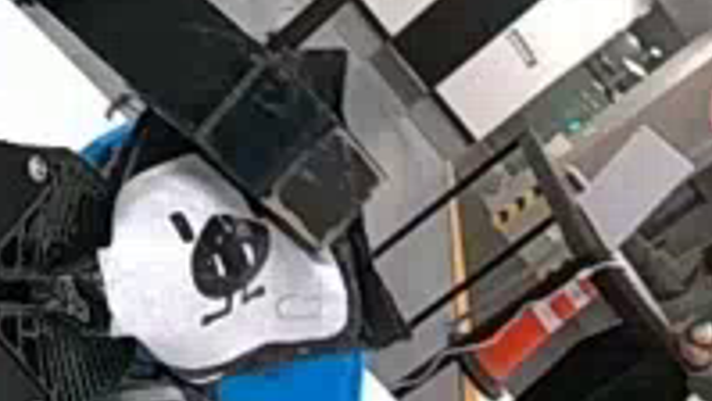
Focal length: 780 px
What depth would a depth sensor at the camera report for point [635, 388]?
1.65 meters
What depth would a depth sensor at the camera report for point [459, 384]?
3.42 meters
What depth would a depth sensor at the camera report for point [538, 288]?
1.66 meters
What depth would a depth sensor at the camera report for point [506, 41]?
6.20 meters
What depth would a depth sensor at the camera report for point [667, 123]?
5.34 meters
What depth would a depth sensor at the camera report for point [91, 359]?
0.14 meters
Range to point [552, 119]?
6.22 meters
